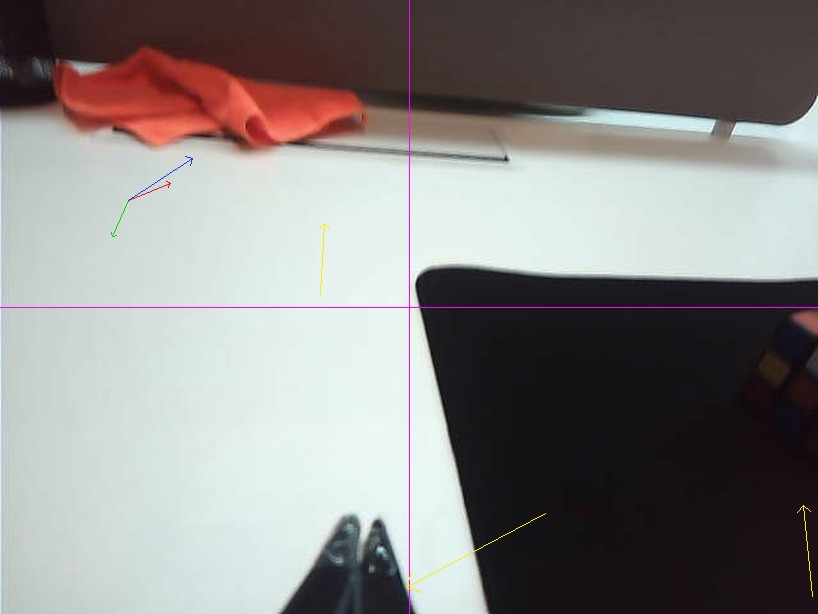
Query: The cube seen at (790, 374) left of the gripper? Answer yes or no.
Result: No.
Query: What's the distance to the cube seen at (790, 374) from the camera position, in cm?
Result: 29.9 cm.
